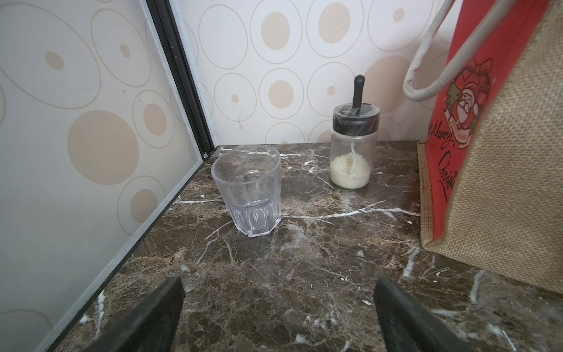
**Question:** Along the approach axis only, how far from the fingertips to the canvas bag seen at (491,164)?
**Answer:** 7.9 cm.

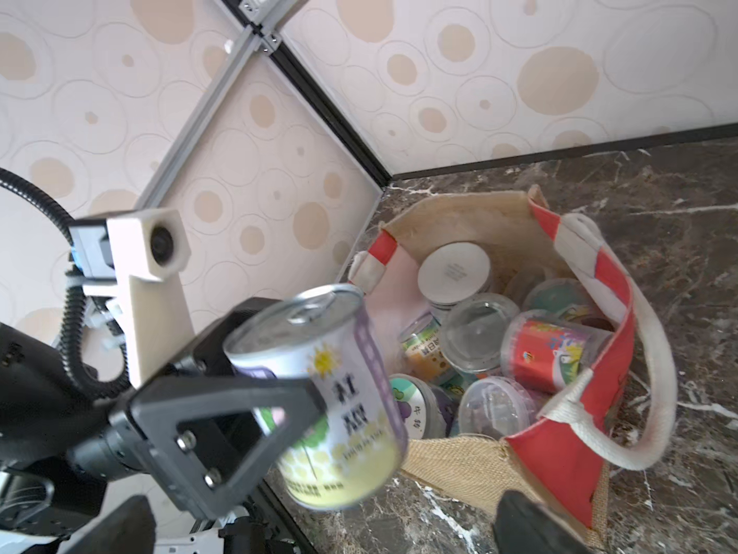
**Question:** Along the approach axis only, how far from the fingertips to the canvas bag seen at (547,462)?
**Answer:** 11.7 cm.

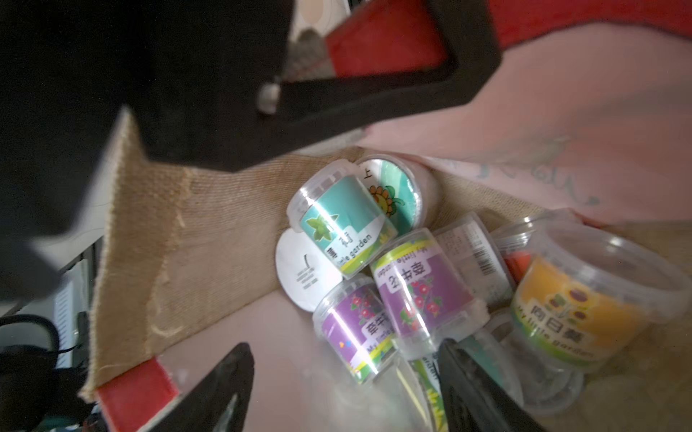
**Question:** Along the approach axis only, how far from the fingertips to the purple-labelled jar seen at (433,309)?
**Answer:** 4.7 cm.

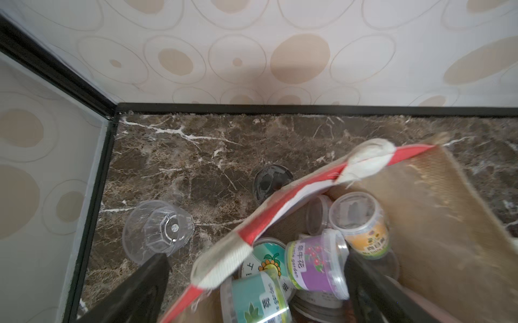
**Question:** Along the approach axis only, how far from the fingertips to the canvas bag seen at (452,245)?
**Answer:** 5.0 cm.

